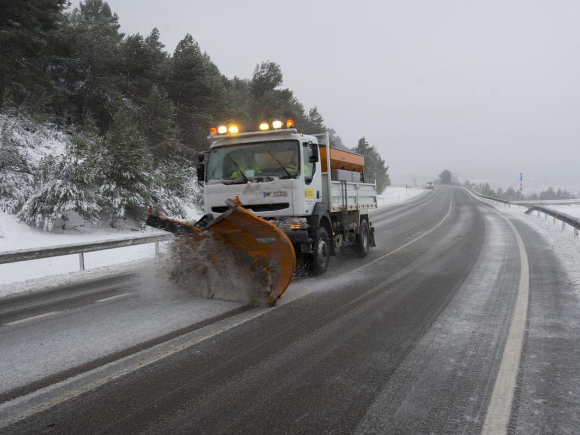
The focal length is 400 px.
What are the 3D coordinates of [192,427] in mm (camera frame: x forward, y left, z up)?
(2666, 638, -1381)

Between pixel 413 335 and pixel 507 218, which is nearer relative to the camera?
pixel 413 335

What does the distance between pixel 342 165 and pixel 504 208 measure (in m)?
29.6

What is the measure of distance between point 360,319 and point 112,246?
783cm

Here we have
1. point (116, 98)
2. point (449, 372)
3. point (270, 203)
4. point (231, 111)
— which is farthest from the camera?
point (231, 111)

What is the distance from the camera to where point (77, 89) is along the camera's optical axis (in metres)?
29.5

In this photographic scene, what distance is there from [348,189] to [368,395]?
6.88 meters

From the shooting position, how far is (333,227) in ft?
28.6

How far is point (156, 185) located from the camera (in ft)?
60.6

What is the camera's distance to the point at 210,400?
3022 millimetres

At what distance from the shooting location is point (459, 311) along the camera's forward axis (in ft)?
17.1

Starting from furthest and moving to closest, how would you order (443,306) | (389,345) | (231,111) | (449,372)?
(231,111)
(443,306)
(389,345)
(449,372)

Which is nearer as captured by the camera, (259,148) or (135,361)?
(135,361)

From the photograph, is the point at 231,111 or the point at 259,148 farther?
the point at 231,111

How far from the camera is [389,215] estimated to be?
26262 mm

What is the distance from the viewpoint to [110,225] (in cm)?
1684

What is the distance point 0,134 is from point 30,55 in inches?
298

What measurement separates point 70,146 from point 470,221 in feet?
61.7

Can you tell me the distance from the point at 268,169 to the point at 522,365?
16.5 feet

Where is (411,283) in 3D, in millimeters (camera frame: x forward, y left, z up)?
(6942, -2133, -1150)

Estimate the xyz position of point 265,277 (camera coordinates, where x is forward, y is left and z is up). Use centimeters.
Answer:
(577, 35, -86)

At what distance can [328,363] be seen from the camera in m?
3.66

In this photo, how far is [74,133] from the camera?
22.0 metres
